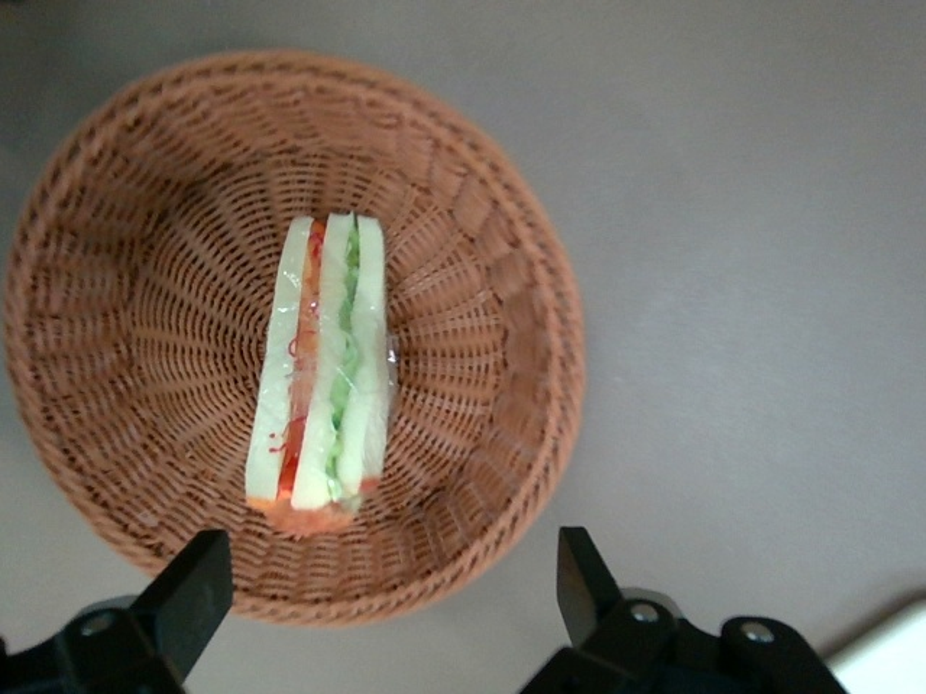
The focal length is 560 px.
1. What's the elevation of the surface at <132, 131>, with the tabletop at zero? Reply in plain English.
Its height is 48 millimeters.
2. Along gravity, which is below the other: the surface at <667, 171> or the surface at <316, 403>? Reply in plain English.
The surface at <667, 171> is lower.
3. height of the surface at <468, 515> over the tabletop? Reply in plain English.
Its height is 36 millimeters.
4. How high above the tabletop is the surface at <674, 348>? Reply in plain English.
Its height is 0 millimeters.
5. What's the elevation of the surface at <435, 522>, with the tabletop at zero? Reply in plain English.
It's 25 millimeters up.
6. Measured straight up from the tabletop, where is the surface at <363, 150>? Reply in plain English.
It's 21 millimeters up.
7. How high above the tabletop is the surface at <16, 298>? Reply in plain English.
It's 51 millimeters up.
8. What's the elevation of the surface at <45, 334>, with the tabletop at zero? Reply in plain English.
Its height is 42 millimeters.
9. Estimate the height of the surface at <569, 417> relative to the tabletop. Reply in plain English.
Its height is 54 millimeters.
